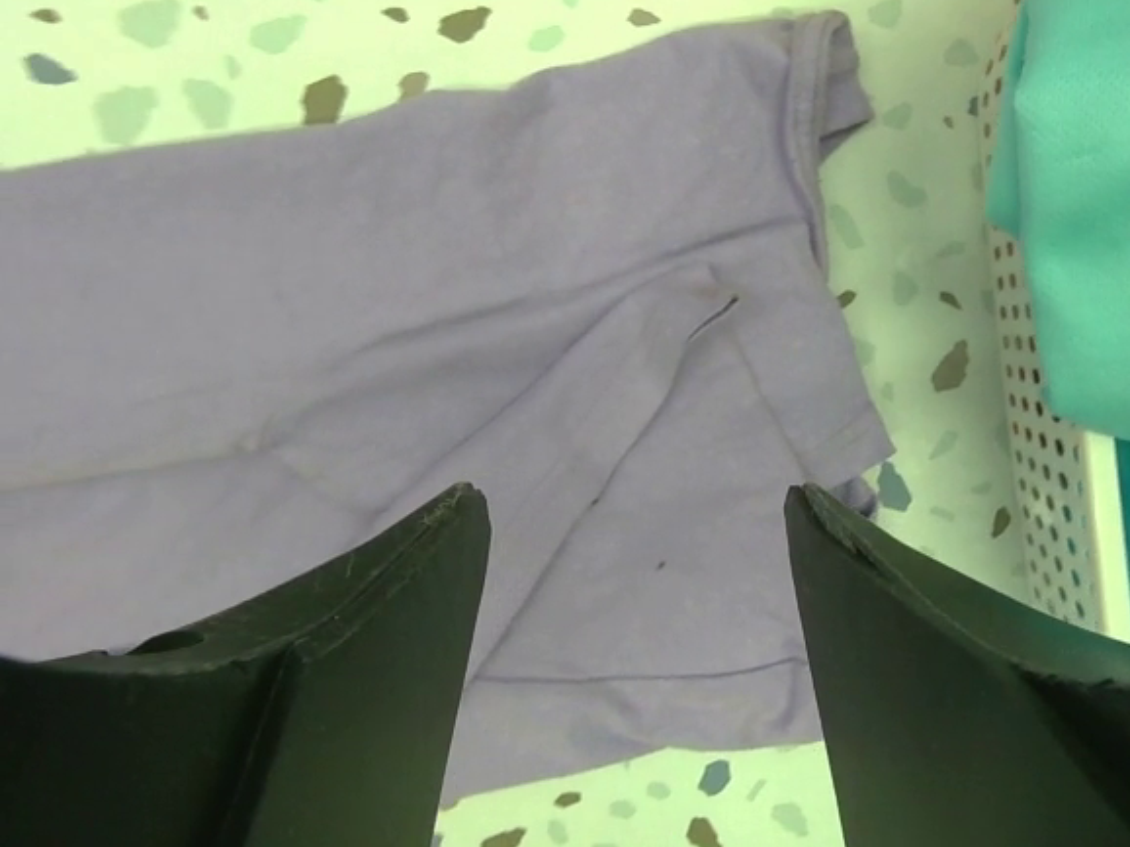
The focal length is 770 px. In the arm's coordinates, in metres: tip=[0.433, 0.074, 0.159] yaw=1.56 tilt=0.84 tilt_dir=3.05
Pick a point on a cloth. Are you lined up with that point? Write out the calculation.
Cloth: at (544, 290)
Going straight down, the gripper lands at: (604, 442)
Error right in the picture ~ -0.022 m
Error up in the picture ~ 0.057 m
Picture right, in the arm's axes = (cos(yaw), sin(yaw)) = (cos(1.56), sin(1.56)) = (0.011, 1.000)
Picture up, in the arm's axes = (-sin(yaw), cos(yaw)) = (-1.000, 0.011)
Move = error right * picture right + error up * picture up = -0.022 * (0.011, 1.000) + 0.057 * (-1.000, 0.011) = (-0.057, -0.021) m
Goal = tip + move = (0.433, 0.074) + (-0.057, -0.021) = (0.376, 0.053) m
Length of the move = sqrt((-0.057)**2 + (-0.021)**2) = 0.061 m
Lined up (within 0.02 m)? 0.061 >= 0.02, so no
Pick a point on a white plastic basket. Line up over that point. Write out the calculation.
White plastic basket: at (1066, 486)
Going straight down, the gripper lands at: (604, 442)
Error right in the picture ~ 0.153 m
Error up in the picture ~ -0.012 m
Picture right, in the arm's axes = (cos(yaw), sin(yaw)) = (cos(1.56), sin(1.56)) = (0.011, 1.000)
Picture up, in the arm's axes = (-sin(yaw), cos(yaw)) = (-1.000, 0.011)
Move = error right * picture right + error up * picture up = 0.153 * (0.011, 1.000) + (-0.012) * (-1.000, 0.011) = (0.014, 0.153) m
Goal = tip + move = (0.433, 0.074) + (0.014, 0.153) = (0.447, 0.227) m
Length of the move = sqrt(0.014**2 + 0.153**2) = 0.154 m
Lined up already (within 0.02 m)? 0.154 >= 0.02, so no
